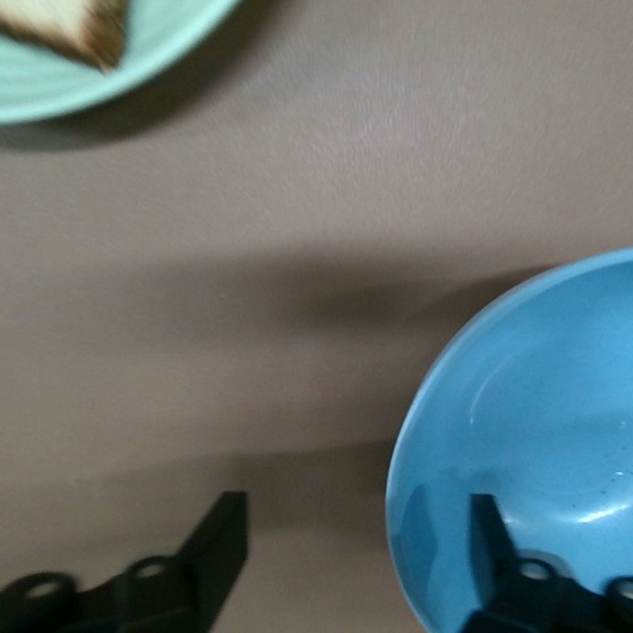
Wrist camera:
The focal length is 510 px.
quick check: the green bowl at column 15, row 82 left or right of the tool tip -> Confirmed: left.
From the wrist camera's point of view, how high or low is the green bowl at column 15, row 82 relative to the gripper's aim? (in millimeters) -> Just 131 millimeters up.
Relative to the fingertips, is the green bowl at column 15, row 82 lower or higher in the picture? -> In the picture, the green bowl at column 15, row 82 appears higher than the fingertips.
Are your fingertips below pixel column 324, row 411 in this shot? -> Yes.
